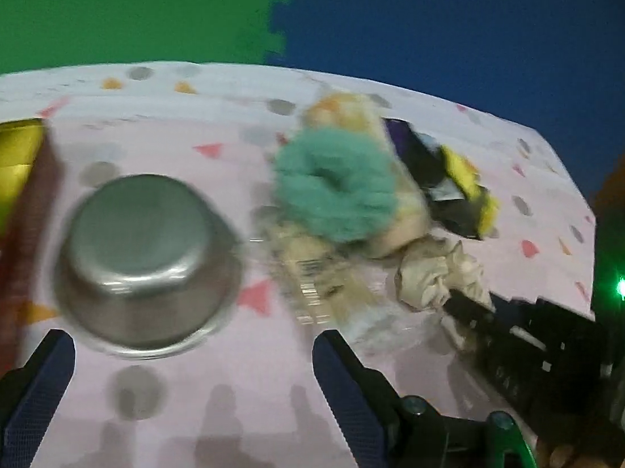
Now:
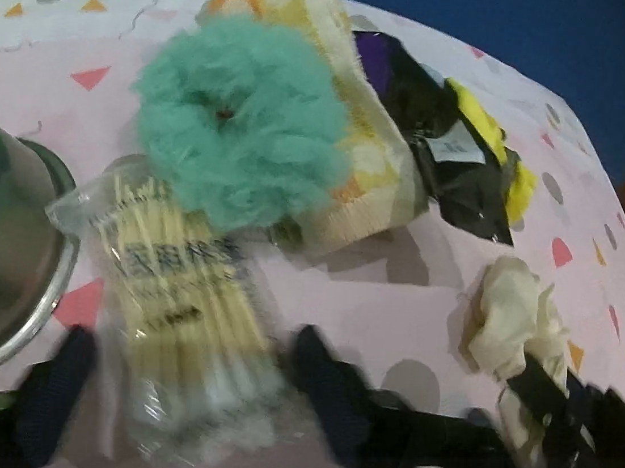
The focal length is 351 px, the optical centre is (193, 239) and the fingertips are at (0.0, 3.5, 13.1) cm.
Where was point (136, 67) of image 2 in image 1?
[243, 145]
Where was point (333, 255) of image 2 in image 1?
[387, 256]
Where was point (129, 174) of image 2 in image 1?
[274, 216]
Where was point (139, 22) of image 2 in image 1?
[227, 106]
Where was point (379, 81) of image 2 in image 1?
[404, 156]
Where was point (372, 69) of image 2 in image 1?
[397, 147]
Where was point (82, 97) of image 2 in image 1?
[211, 164]
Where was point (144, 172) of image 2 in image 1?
[283, 215]
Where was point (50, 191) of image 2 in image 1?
[223, 228]
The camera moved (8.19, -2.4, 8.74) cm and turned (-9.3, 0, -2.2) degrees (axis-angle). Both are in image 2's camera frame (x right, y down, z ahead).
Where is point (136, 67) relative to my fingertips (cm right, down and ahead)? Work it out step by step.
Match in image 1: (243, 145)
Lens distortion: large, but it mostly cancels out here
With the camera's turn undone = (243, 145) rotated by (9.3, 0, 2.2) degrees = (251, 83)
Disparity in x = 251 - 136 = 115 px
Pixels from centre = 251 - 193 = 58 px
Depth = (focal length * move right - pixels from centre * move ahead) / disparity = (351 * 8.19 - 58 * 8.74) / 115 = (2874.69 - 506.92) / 115 = 2367.77 / 115 = 20.6 cm
Right of the camera: about -3.7 cm
Down from the camera: about -11.2 cm
Offset = (right, down, depth) - fingertips = (-3.7, -11.2, 20.6) - (0.0, 3.5, 13.1) = (-3.7, -14.7, 7.5) cm
If I closed now, would that point be between the fingertips? no
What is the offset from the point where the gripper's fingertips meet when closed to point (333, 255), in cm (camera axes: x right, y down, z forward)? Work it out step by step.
Match in image 1: (387, 256)
Lens distortion: too large to triangulate
Depth by eye: about 13.9 cm
Right of the camera: about 5.9 cm
Down from the camera: about 0.7 cm
Offset = (right, down, depth) - fingertips = (5.9, 0.7, 13.9) - (0.0, 3.5, 13.1) = (5.9, -2.8, 0.8) cm
If I closed now, would that point be between the fingertips? no
